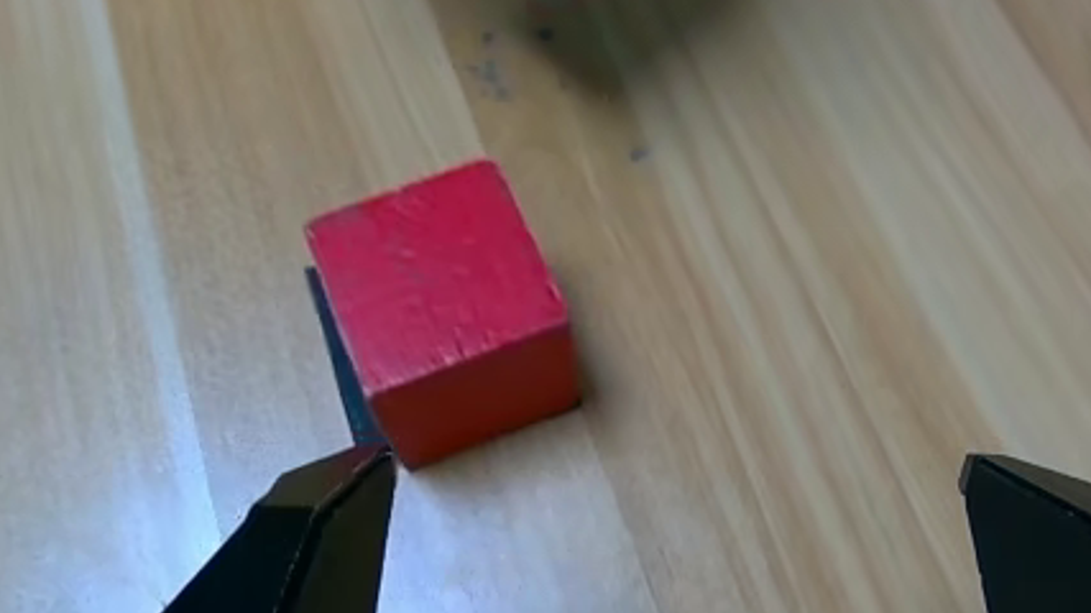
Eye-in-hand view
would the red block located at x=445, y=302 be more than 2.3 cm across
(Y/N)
Y

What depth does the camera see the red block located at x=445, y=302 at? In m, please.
0.182

